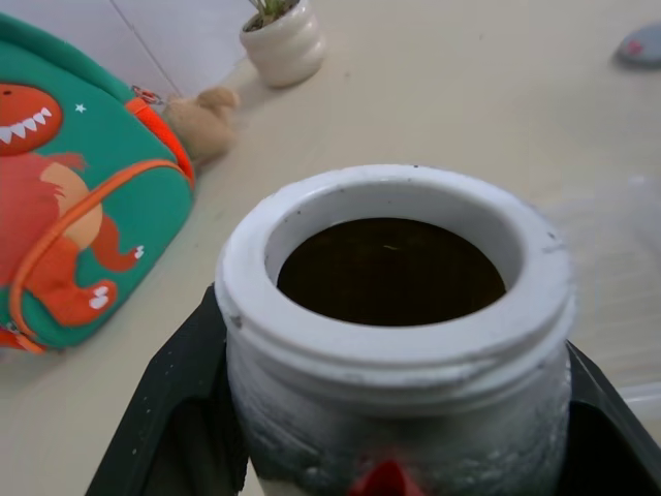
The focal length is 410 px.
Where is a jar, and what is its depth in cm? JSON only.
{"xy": [308, 410], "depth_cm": 5.7}
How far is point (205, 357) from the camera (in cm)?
6.3
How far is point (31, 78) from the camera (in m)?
0.355
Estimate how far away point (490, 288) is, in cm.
6.5
